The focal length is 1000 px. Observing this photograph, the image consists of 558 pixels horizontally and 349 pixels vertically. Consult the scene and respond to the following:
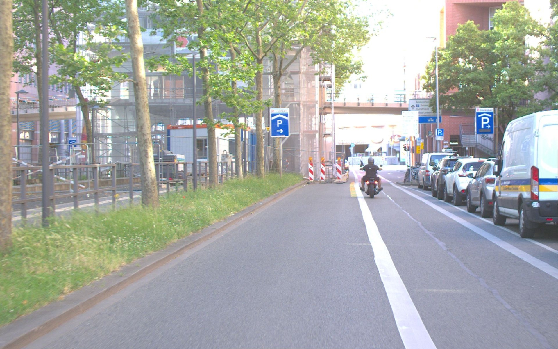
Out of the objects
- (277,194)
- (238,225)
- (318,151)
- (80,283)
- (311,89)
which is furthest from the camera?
(311,89)

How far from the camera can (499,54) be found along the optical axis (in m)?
59.1

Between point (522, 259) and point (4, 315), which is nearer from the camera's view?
point (4, 315)

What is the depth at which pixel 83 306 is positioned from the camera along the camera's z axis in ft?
30.8

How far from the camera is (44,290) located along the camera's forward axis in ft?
31.8

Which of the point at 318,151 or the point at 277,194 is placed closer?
the point at 277,194

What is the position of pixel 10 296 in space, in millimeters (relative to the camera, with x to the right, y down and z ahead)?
(-2492, 1167, 9302)

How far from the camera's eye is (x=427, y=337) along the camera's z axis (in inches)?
333

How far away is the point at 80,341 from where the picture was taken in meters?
8.07

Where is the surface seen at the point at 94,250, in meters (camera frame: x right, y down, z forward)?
(-2.23, 0.96, 12.14)

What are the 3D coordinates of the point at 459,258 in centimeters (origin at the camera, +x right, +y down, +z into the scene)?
(282, 134, 1540)

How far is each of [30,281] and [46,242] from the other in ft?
11.1

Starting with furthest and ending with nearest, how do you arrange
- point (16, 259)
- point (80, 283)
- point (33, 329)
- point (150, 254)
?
point (150, 254) > point (16, 259) > point (80, 283) > point (33, 329)

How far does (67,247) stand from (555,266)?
6870 mm

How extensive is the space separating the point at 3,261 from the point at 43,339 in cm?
350

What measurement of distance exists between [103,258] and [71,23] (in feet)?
166

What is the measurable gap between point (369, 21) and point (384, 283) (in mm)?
48219

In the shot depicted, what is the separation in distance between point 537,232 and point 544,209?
945 mm

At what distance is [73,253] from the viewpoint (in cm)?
1214

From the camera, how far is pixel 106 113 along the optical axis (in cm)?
6721

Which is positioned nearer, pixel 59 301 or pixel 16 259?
pixel 59 301

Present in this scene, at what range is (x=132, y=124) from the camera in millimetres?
73234

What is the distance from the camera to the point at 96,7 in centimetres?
5789
